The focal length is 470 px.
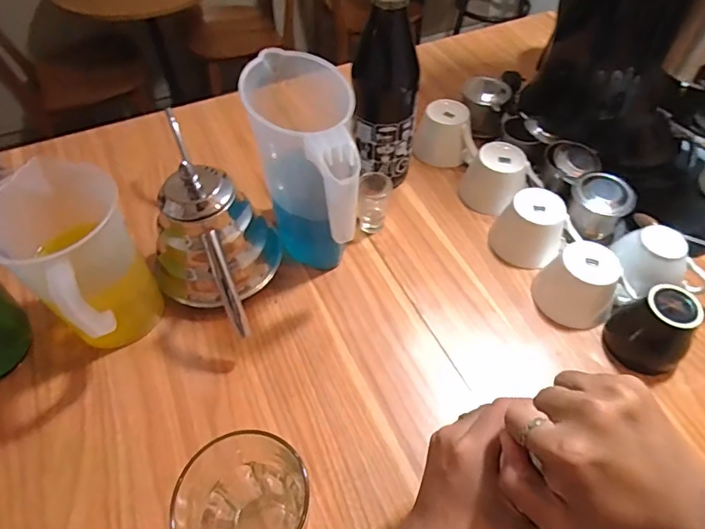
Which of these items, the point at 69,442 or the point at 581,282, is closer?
the point at 69,442

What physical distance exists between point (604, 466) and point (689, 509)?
1.91 inches

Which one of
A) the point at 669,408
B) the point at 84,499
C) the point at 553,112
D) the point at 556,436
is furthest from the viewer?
the point at 553,112

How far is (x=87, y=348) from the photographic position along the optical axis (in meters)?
0.52

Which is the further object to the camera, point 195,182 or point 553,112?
point 553,112

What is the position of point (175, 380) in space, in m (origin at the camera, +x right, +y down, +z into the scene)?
(-0.184, 0.120, 0.499)

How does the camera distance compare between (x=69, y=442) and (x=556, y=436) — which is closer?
(x=556, y=436)

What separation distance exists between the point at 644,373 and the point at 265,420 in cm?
39.9

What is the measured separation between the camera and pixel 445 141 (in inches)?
26.82

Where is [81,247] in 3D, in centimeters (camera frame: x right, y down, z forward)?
(-22.2, -1.4, 39.7)

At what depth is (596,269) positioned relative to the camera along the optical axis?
51.0 cm

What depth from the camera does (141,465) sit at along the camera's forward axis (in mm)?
449

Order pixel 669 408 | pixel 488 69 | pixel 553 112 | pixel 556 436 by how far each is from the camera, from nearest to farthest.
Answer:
pixel 556 436 < pixel 669 408 < pixel 553 112 < pixel 488 69

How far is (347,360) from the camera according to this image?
0.51 meters

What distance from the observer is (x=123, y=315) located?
1.705 feet

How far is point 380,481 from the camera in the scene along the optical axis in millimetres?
431

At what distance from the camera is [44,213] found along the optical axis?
1.592 ft

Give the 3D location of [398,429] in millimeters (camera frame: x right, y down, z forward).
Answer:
(46, 163, 466)

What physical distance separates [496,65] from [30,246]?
811 mm

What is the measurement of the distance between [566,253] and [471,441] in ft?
0.98

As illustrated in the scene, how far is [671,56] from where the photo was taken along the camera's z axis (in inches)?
21.96

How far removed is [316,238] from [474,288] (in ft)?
0.65

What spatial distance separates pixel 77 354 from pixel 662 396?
61.9 cm
